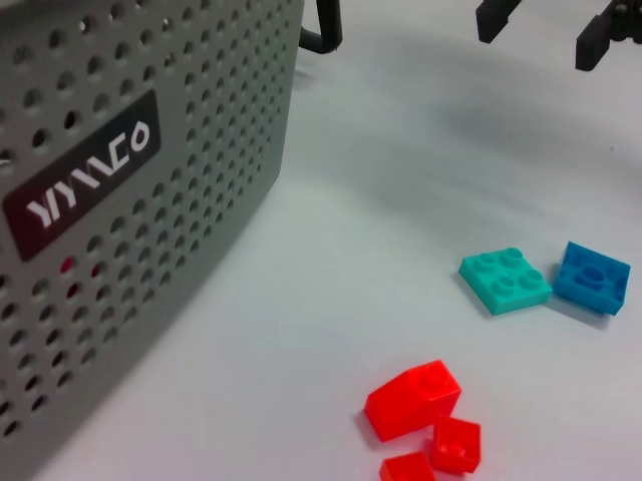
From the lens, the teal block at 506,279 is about 29.1cm away.
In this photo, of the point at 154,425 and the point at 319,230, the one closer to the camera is the point at 154,425.
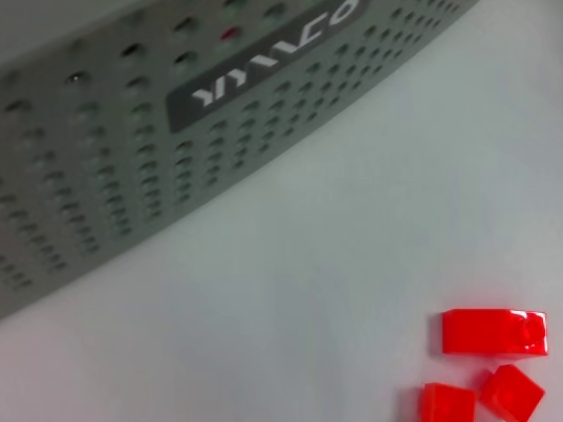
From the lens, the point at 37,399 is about 21.1cm away.
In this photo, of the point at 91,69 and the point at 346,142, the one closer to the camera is the point at 91,69.
